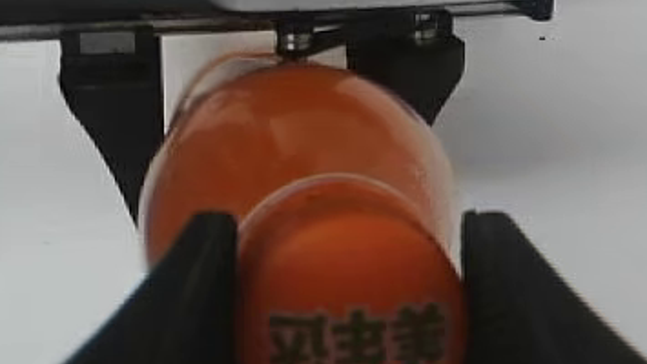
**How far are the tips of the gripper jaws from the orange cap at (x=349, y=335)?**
about 1.6 cm

